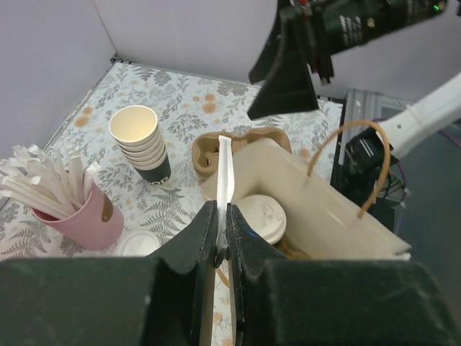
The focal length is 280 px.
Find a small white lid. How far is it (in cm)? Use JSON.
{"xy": [140, 243], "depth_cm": 58.1}
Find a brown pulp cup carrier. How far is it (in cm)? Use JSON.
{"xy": [205, 147], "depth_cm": 65.6}
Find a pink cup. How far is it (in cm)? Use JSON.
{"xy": [95, 227], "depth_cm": 52.1}
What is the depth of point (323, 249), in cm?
45.2
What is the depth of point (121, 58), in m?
0.941
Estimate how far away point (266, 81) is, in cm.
29.4
